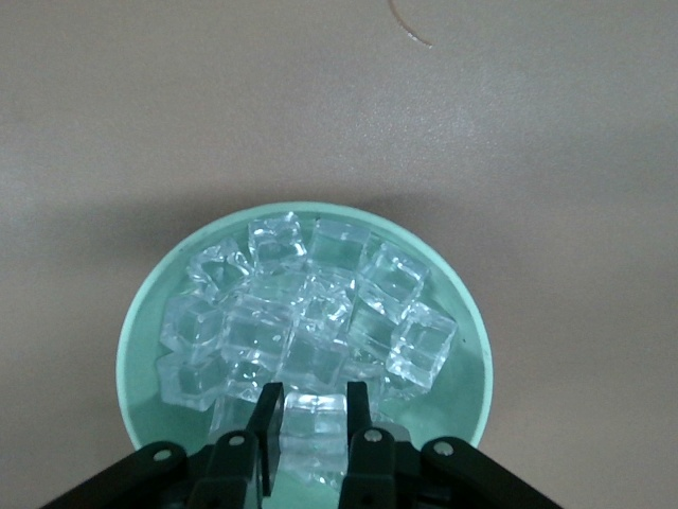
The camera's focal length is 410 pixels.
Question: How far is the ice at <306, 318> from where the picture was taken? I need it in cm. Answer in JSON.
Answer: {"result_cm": 16.3}

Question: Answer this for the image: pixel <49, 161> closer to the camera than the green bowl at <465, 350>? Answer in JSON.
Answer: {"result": false}

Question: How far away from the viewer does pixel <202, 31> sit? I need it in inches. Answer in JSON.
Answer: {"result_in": 6.8}

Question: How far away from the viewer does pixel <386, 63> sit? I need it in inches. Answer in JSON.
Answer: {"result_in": 6.9}

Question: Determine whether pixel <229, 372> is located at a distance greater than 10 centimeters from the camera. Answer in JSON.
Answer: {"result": true}

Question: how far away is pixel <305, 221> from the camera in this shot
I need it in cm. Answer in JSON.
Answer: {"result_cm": 15.3}

